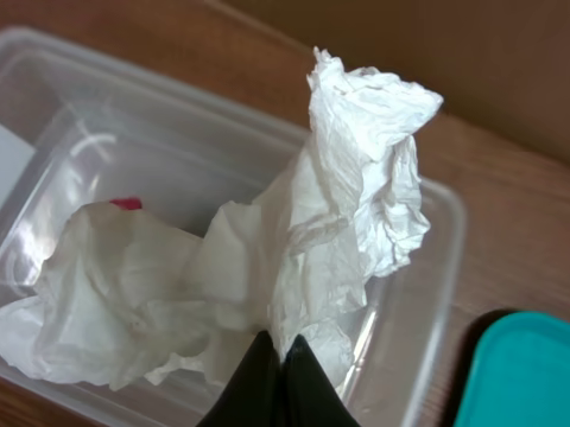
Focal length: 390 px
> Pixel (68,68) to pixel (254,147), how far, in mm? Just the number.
136
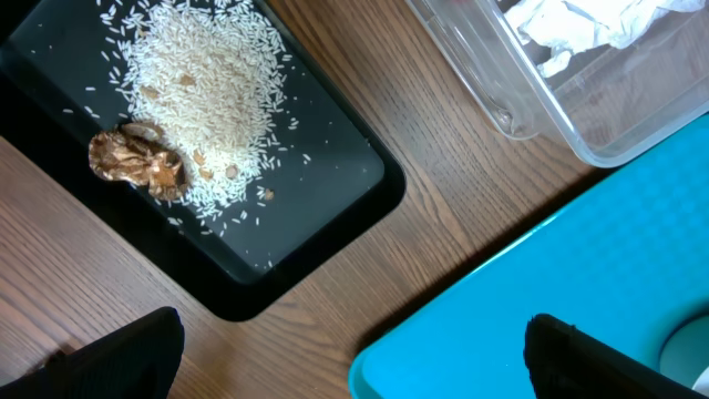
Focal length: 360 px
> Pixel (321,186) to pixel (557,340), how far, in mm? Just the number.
228
